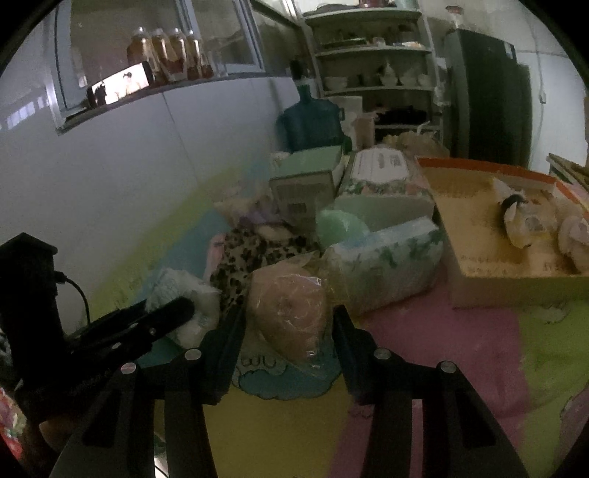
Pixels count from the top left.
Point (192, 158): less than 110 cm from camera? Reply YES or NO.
YES.

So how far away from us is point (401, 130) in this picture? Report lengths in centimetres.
148.8

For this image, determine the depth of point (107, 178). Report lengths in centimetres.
28.3

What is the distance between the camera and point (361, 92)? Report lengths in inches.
60.2

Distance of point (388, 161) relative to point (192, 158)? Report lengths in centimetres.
44.9

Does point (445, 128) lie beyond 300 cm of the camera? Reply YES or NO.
NO.

